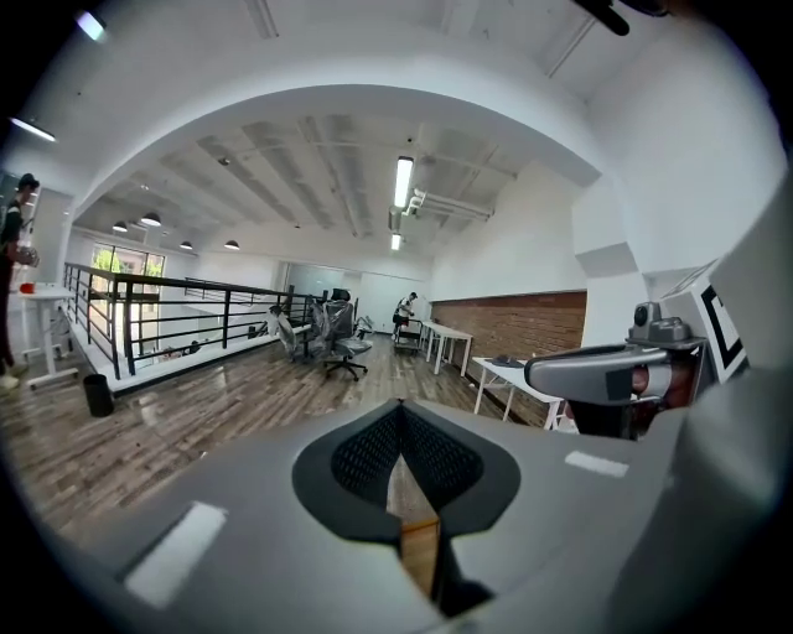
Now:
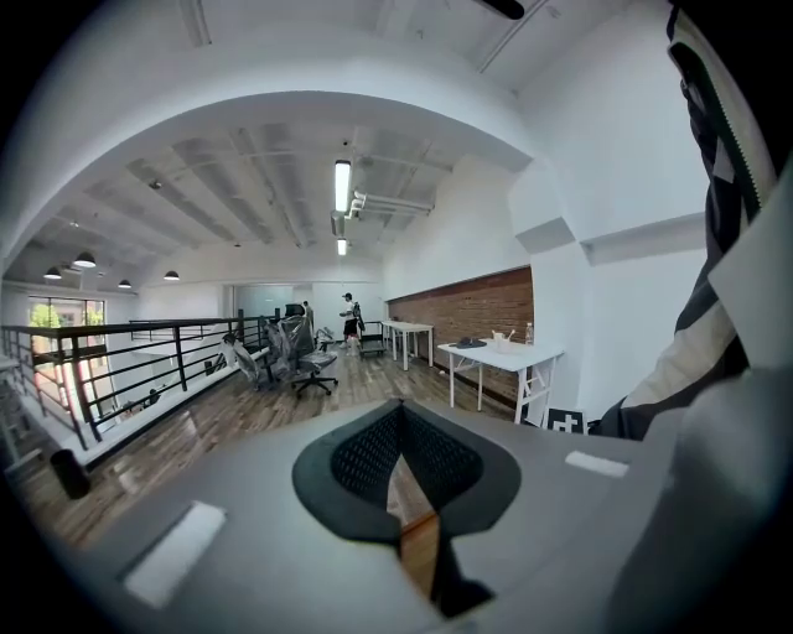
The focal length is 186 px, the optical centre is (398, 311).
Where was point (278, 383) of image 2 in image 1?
[311, 359]
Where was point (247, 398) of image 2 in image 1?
[280, 366]
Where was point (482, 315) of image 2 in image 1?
[526, 334]
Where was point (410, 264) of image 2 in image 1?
[461, 269]
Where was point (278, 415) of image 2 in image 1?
[304, 388]
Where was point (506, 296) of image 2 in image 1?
[555, 319]
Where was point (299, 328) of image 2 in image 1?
[341, 313]
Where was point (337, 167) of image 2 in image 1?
[400, 163]
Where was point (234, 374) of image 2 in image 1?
[273, 343]
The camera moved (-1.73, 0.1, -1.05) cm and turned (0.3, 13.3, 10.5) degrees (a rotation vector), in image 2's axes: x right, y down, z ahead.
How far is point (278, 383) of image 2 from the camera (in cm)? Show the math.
Match in image 1: (311, 359)
Lens distortion: too large to triangulate
Depth ≈ 246.3 cm
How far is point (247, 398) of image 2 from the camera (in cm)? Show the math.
Match in image 1: (280, 366)
Lens distortion: too large to triangulate
Depth ≈ 187.3 cm
